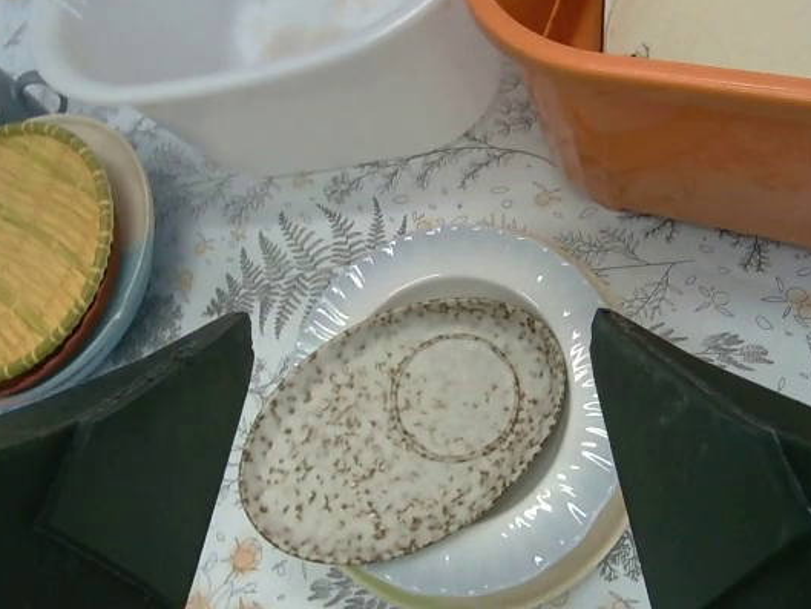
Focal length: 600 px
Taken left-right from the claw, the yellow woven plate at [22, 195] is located 280 mm left.
